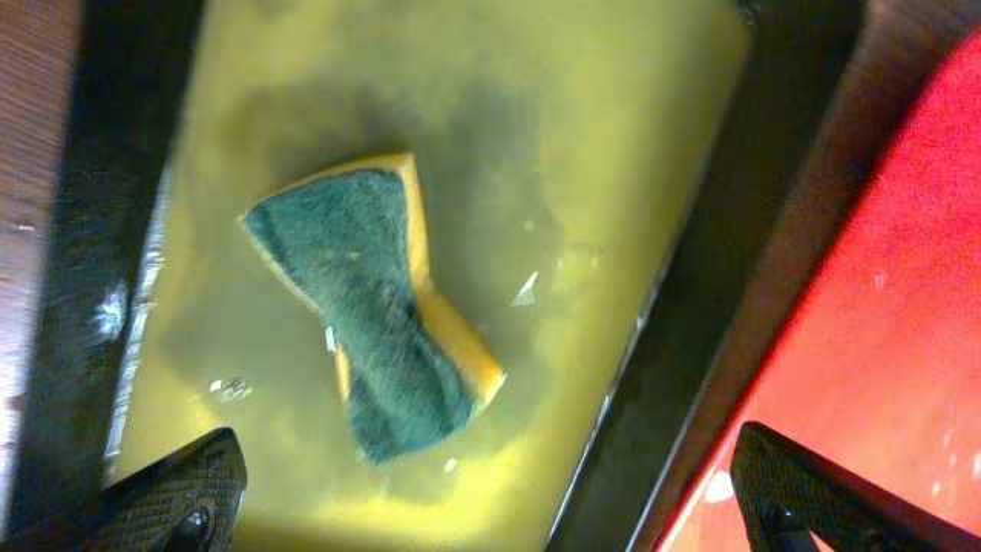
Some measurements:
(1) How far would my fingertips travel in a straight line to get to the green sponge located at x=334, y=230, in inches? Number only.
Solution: 3
